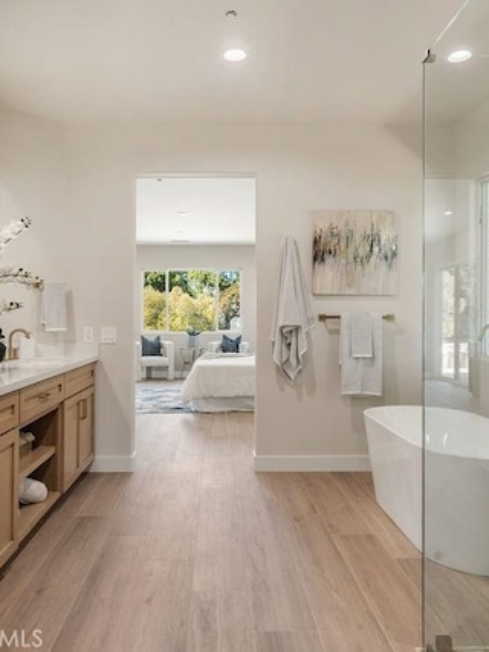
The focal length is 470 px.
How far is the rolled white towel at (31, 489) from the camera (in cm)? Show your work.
Edge pixels: (18, 491), (48, 491)
Real span ≈ 16.3 cm
Apparent span = 48 - 18 = 30 px
Distance from the camera = focal length · real span / apparent span = 470 · 16.3 / 30 = 255.4 cm
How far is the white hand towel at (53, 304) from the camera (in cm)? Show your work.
Edge pixels: (54, 282), (54, 332)
Real span ≈ 38.2 cm
Apparent span = 332 - 282 = 50 px
Distance from the camera = focal length · real span / apparent span = 470 · 38.2 / 50 = 359.1 cm
